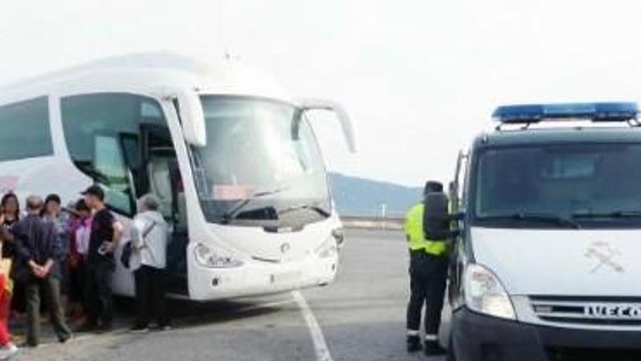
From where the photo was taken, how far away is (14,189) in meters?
14.8

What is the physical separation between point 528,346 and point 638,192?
5.73ft

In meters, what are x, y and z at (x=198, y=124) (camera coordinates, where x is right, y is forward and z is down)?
(-1.40, 11.18, -0.63)

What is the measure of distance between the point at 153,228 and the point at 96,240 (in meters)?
0.73

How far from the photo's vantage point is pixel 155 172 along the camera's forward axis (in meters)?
12.3

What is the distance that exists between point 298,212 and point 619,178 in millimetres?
5647

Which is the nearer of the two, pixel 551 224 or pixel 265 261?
pixel 551 224

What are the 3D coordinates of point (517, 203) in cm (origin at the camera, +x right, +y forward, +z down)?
(149, 739, 17)

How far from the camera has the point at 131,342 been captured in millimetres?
10833

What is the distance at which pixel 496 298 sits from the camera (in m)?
6.53

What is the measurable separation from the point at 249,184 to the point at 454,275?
4643 mm

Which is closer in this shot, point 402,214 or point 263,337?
point 263,337

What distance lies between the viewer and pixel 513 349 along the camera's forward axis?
249 inches

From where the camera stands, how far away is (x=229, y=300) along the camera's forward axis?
14.5 m

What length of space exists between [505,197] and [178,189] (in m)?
5.46

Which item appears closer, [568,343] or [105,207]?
[568,343]

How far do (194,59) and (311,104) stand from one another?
5.57 ft

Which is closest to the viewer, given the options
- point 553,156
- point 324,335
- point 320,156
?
point 553,156

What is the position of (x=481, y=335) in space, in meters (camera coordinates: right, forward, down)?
(1.07, 6.51, 1.02)

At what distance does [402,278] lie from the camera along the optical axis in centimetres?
1696

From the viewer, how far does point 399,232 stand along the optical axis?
3486cm

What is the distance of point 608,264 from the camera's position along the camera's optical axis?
648 centimetres

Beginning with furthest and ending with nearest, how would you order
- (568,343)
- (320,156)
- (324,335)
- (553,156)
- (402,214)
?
(402,214) > (320,156) > (324,335) > (553,156) > (568,343)
